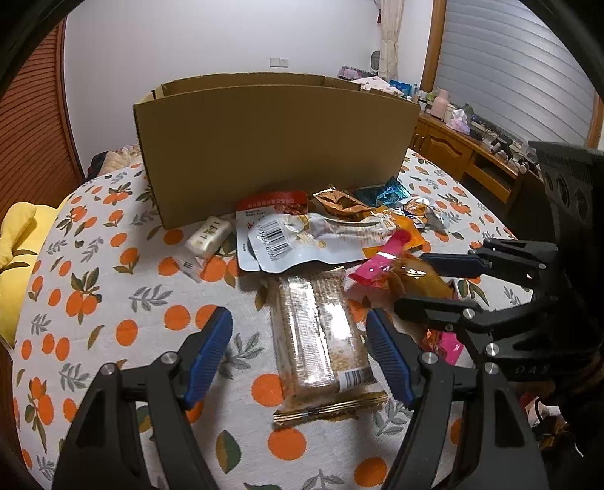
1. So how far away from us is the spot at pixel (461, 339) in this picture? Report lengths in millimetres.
96 millimetres
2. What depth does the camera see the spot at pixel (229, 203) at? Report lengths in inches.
8.4 inches
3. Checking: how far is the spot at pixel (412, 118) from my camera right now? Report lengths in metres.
0.228 metres
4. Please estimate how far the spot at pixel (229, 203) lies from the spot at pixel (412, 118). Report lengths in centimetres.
23.7 centimetres
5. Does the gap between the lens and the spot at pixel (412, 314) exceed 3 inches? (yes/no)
Yes
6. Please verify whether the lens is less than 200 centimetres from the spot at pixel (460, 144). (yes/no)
Yes
